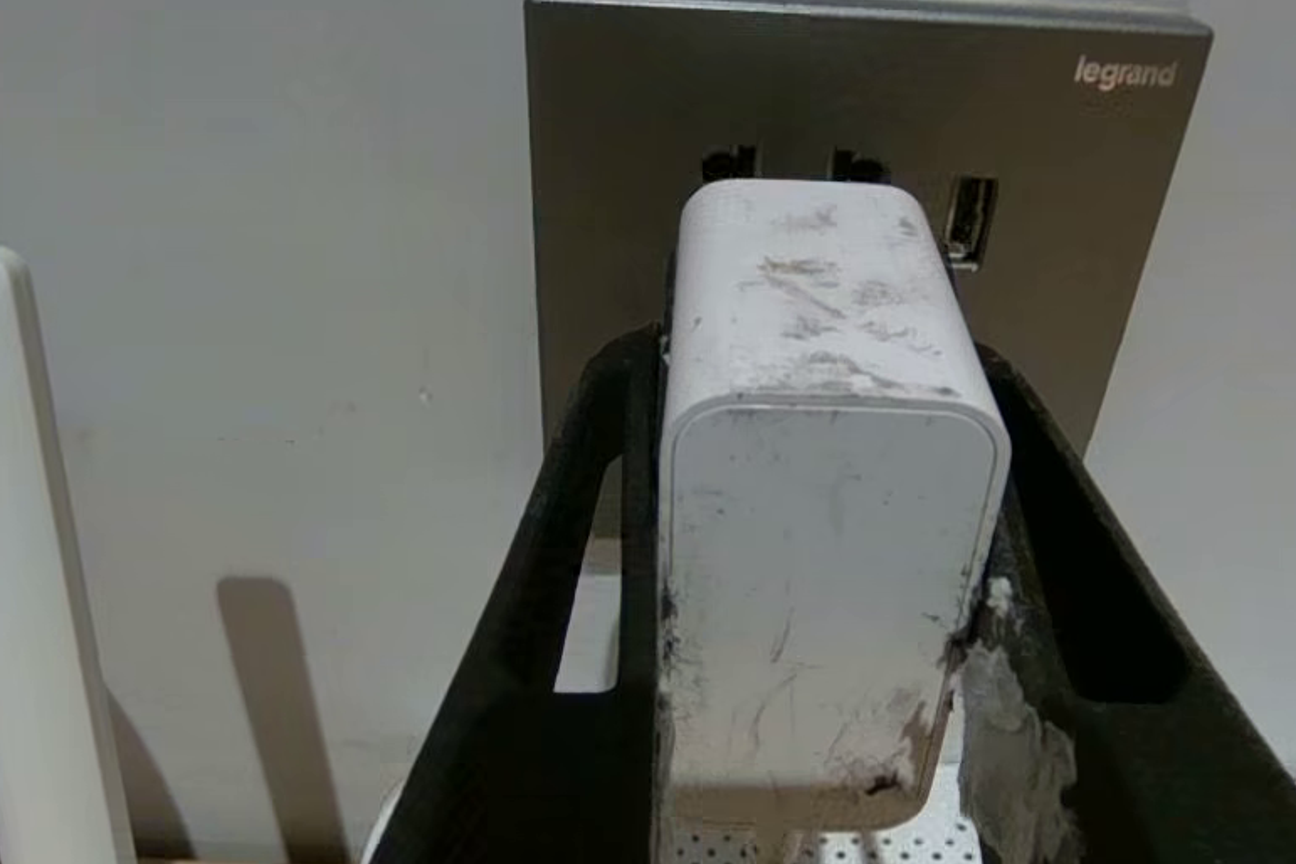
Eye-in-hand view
the adapter - width = 3cm
the adapter longest visible dimension = 7cm
the grey wall socket depth from viewpoint = 14cm
camera range to the adapter = 10cm
